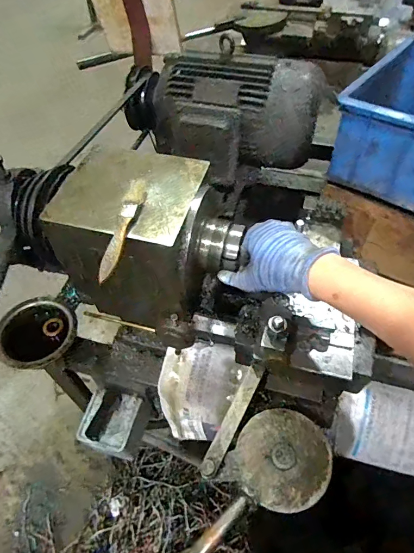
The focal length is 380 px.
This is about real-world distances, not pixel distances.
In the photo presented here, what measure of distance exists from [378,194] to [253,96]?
273mm

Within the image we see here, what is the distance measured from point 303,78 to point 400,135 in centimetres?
22.3

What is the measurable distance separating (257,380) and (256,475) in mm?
101

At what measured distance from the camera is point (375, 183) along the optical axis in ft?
2.015

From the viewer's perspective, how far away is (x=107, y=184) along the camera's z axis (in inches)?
19.55

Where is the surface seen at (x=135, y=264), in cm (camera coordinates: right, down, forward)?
(-8.8, -1.4, 47.1)

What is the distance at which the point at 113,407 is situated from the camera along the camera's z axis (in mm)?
664

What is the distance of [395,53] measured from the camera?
0.650 metres

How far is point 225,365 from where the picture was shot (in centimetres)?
62.5

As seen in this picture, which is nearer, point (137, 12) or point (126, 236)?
point (126, 236)

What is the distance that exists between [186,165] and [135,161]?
73 millimetres

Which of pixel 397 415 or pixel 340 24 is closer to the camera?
pixel 397 415

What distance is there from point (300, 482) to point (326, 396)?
107 mm

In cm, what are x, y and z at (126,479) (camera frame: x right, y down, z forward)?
(-24.7, 62.0, 116.6)

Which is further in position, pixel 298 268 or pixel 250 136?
pixel 250 136

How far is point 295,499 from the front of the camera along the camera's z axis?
38.5cm

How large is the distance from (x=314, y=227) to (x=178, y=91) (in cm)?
35.1

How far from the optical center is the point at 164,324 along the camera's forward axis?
0.559 m

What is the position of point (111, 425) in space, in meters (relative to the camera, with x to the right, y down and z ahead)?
(-0.163, 0.254, 0.651)

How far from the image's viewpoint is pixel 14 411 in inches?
52.89

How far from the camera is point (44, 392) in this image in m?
1.350

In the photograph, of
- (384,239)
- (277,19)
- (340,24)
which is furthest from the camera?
(277,19)

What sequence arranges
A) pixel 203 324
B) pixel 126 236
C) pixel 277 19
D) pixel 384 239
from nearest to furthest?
pixel 126 236, pixel 203 324, pixel 384 239, pixel 277 19
